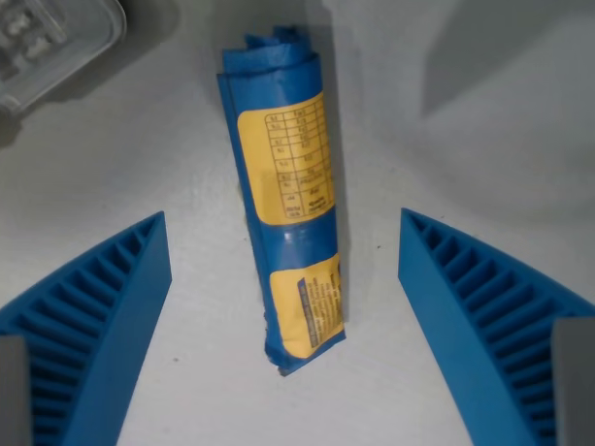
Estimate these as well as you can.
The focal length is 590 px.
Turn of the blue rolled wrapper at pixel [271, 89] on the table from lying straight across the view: 83°
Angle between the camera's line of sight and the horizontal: 64°
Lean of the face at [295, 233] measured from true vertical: 87°
